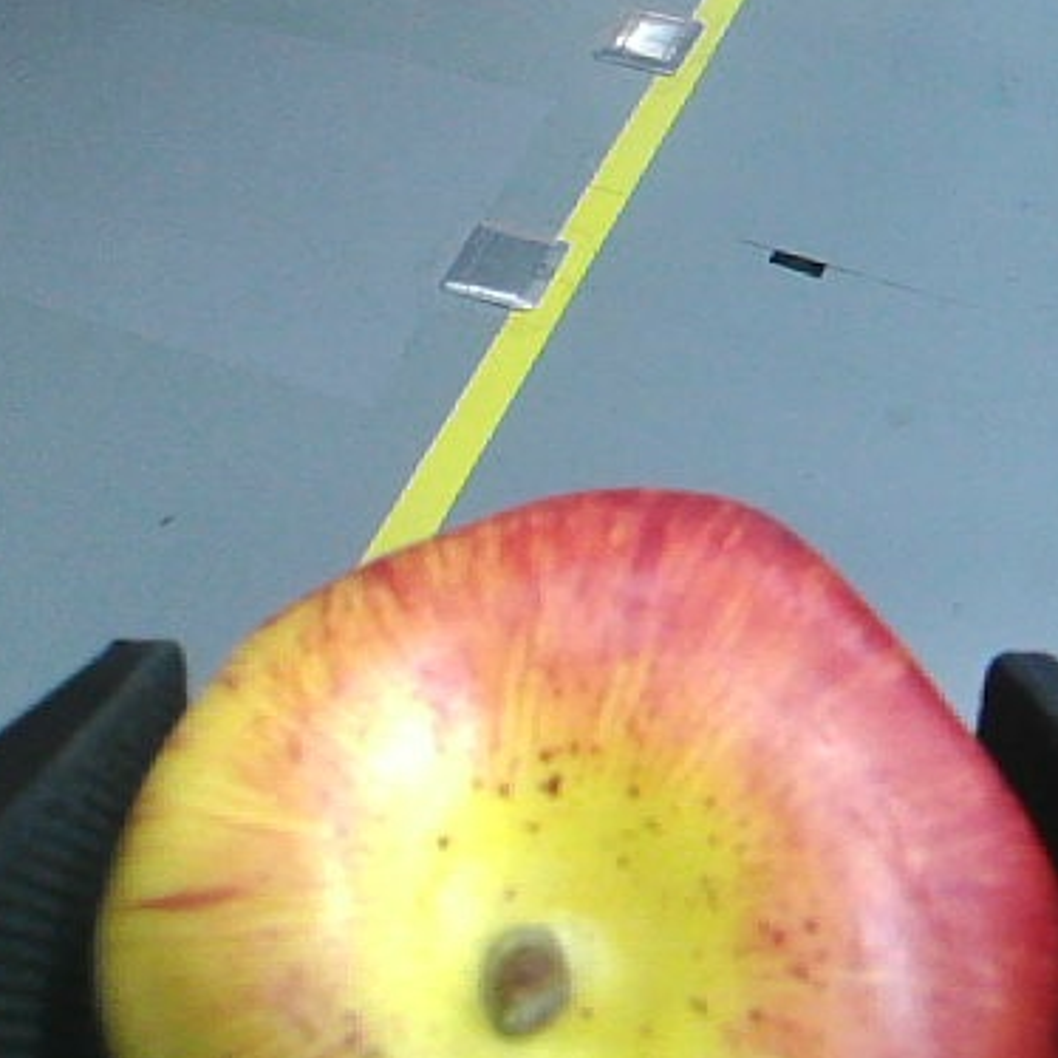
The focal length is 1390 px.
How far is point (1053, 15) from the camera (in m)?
1.85
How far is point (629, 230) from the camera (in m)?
1.65
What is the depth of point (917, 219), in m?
1.63
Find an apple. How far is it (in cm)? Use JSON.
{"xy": [578, 818], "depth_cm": 10.1}
